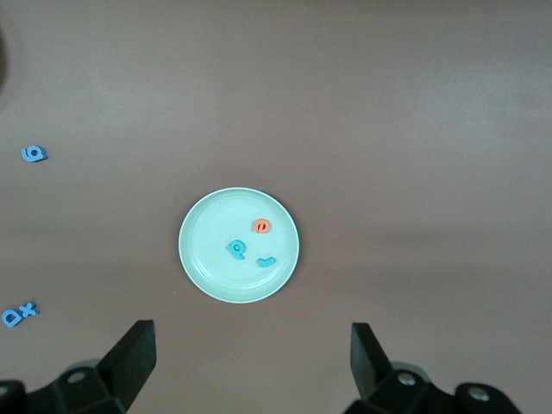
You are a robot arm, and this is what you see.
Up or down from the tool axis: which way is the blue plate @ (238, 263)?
Down.
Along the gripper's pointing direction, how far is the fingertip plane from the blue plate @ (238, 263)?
41 centimetres.
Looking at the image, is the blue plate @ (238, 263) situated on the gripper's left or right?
Left.
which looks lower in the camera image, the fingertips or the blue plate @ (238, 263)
The fingertips.
